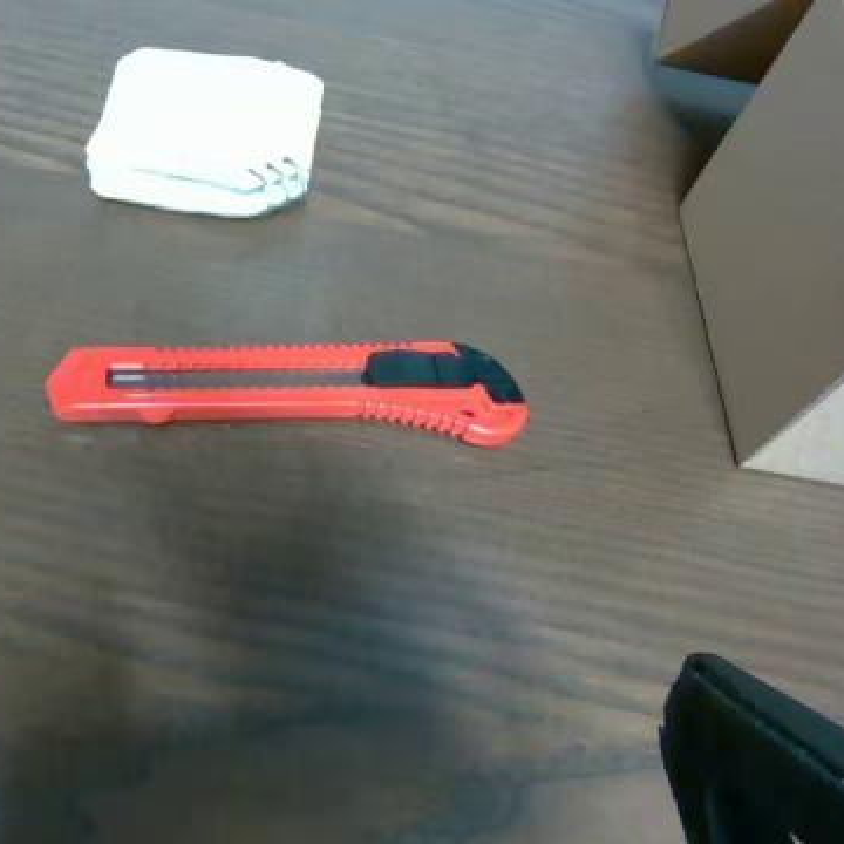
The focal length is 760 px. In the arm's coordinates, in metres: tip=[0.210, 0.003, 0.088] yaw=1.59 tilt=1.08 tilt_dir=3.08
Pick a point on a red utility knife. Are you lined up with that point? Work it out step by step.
Red utility knife: at (432, 385)
Spot straight below the gripper: (248, 814)
Error right in the picture ≈ 0.050 m
Error up in the picture ≈ 0.121 m
Picture right, in the arm's axes = (cos(yaw), sin(yaw)) = (cos(1.59), sin(1.59)) = (-0.019, 1.000)
Picture up, in the arm's axes = (-sin(yaw), cos(yaw)) = (-1.000, -0.019)
Move = error right · picture right + error up · picture up = 0.050 · (-0.019, 1.000) + 0.121 · (-1.000, -0.019) = (-0.122, 0.048) m
New position = tip + move = (0.210, 0.003) + (-0.122, 0.048) = (0.088, 0.051) m
Length of the move = √((-0.122)² + 0.048²) = 0.131 m
Lined up (within 0.02 m)? 0.131 ≥ 0.02, so no
